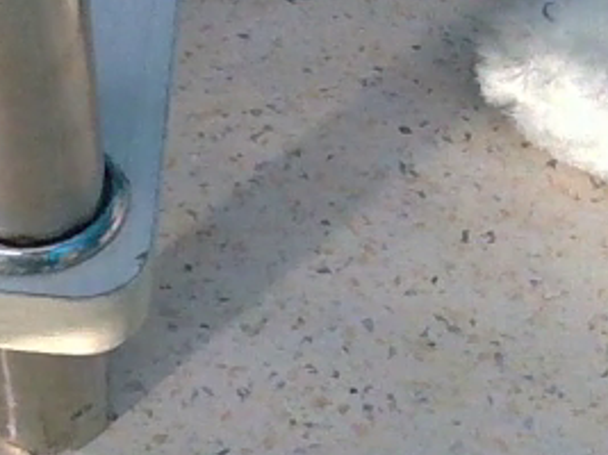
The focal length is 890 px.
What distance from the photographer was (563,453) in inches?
8.02

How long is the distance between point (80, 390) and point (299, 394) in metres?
0.05

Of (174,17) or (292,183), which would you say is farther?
(292,183)

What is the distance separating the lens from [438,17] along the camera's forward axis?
0.985 feet

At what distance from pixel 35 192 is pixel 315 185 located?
0.12 metres

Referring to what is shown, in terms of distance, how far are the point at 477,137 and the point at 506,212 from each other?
28 mm

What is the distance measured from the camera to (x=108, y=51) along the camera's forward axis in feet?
0.54

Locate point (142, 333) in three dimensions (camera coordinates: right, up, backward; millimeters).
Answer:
(-37, -24, -203)

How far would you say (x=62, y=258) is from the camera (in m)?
0.13

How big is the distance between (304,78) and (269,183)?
4.6 centimetres

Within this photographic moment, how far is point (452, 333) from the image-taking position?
0.22 m

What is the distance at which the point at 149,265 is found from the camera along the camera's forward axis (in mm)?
137

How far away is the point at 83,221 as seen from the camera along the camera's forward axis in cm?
13.3

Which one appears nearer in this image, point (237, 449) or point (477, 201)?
point (237, 449)

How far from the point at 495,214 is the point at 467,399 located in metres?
0.06

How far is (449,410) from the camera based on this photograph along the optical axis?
20.5cm

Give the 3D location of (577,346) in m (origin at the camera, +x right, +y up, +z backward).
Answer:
(0.062, -0.027, -0.223)

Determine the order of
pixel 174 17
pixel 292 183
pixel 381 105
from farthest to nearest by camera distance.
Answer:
pixel 381 105, pixel 292 183, pixel 174 17

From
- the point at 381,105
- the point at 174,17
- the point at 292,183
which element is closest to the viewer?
the point at 174,17

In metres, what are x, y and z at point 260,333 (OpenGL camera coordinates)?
(-0.011, -0.024, -0.209)

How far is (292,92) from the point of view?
0.27 m

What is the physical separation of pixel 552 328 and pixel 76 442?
0.12 metres

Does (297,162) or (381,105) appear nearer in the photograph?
(297,162)
